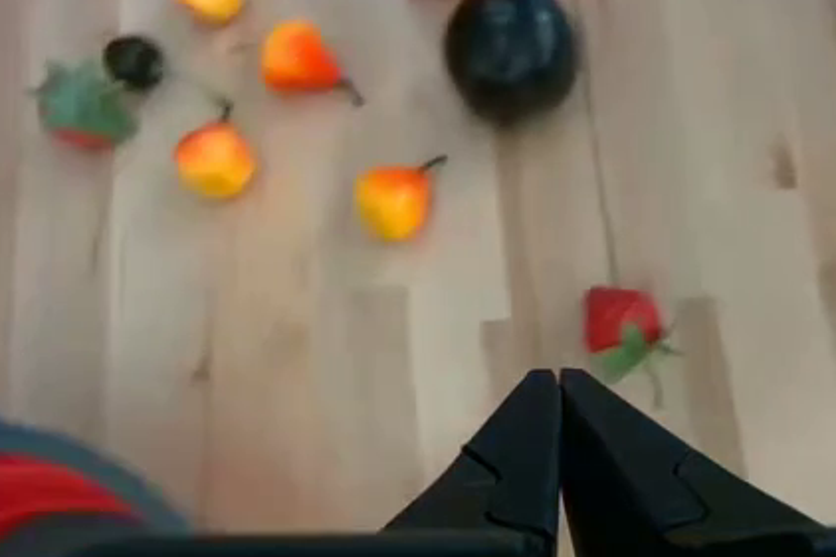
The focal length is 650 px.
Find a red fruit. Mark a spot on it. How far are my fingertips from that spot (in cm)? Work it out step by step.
Where the fingertips would meet: pixel (569, 405), depth: about 10.9 cm
Red fruit: pixel (619, 308), depth: about 24.7 cm
Ahead = object depth - fingertip depth = 24.7 - 10.9 = 13.8 cm
Right of the fingertips: about 3.2 cm
Down from the fingertips: about -1.4 cm
Straight-line distance = sqrt(ahead^2 + right^2 + down^2) = sqrt(13.8^2 + 3.2^2 + (-1.4)^2) = 14.2 cm
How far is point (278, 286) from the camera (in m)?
0.280
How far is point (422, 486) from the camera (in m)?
0.261
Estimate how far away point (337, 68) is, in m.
0.291
